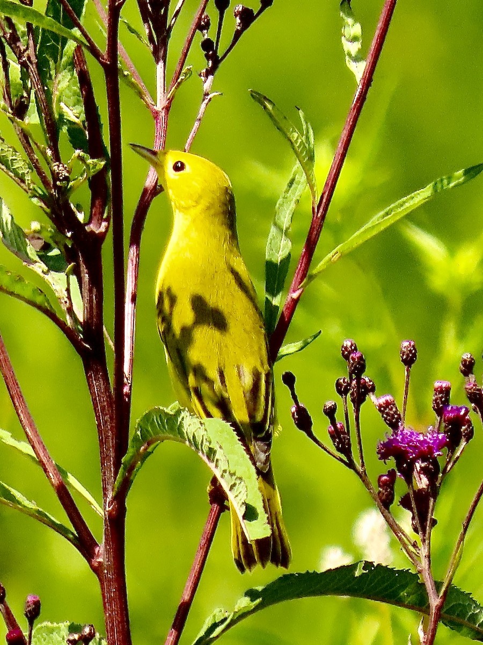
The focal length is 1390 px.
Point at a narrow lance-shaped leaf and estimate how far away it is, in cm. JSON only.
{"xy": [282, 235], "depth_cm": 38.1}
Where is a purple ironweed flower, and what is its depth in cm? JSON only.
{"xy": [411, 445], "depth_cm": 34.3}
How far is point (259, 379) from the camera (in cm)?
43.9
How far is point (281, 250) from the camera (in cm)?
38.3
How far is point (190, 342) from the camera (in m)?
0.450
